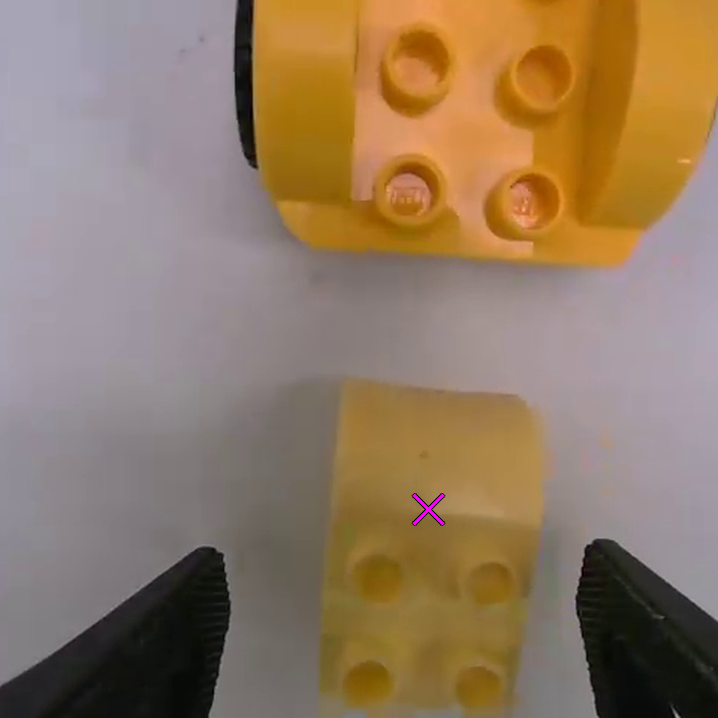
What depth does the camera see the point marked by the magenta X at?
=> Depth: 3.2 in.
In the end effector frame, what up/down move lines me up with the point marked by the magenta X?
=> Looks like 0.7 in up.
